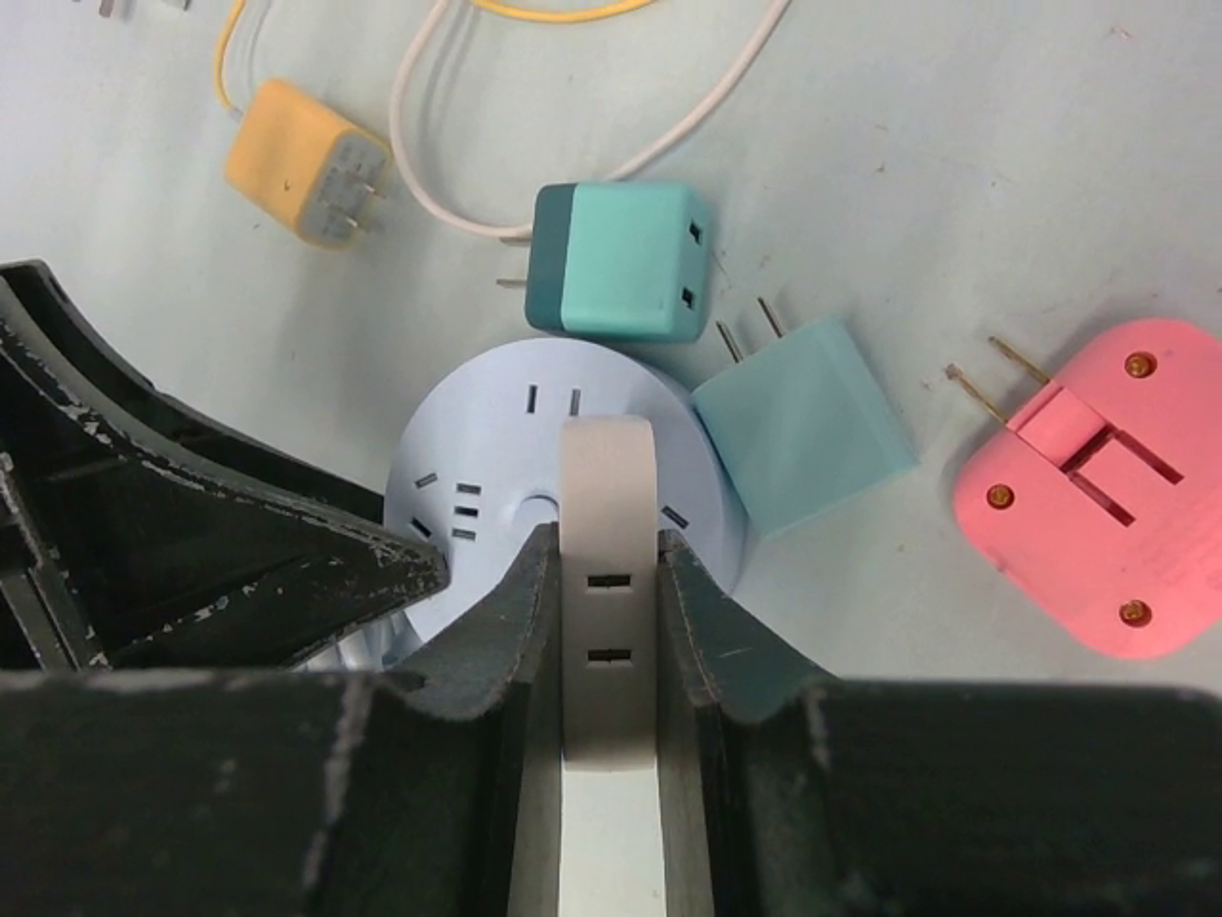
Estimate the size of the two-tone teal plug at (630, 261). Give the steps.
True span ~ 5.0 cm
Opposite edges: (529, 261), (709, 261)
Span in the image = 709 - 529 = 180 px
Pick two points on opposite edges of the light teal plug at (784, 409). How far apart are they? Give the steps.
True span ~ 4.0 cm
Opposite edges: (715, 444), (867, 368)
Span in the image = sqrt((867 - 715)**2 + (444 - 368)**2) = 170 px
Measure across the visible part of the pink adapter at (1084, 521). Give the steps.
True span ~ 6.5 cm
Opposite edges: (1084, 348), (1084, 642)
Span in the image = 642 - 348 = 294 px
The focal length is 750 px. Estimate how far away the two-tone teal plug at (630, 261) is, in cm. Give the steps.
Distance from the camera = focal length * true span / span in the image = 750 * 5.0 / 180 = 20.8 cm
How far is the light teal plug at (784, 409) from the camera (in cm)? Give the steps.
Distance from the camera = focal length * true span / span in the image = 750 * 4.0 / 170 = 17.6 cm
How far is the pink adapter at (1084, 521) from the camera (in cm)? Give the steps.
Distance from the camera = focal length * true span / span in the image = 750 * 6.5 / 294 = 16.6 cm
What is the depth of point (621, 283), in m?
0.197
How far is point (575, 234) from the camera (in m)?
0.202
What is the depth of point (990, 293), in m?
0.184
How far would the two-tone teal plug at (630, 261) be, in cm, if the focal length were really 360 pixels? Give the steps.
Distance from the camera = focal length * true span / span in the image = 360 * 5.0 / 180 = 10.0 cm
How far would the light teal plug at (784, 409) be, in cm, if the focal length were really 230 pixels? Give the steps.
Distance from the camera = focal length * true span / span in the image = 230 * 4.0 / 170 = 5.4 cm
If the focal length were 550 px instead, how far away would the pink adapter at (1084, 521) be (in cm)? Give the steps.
Distance from the camera = focal length * true span / span in the image = 550 * 6.5 / 294 = 12.2 cm
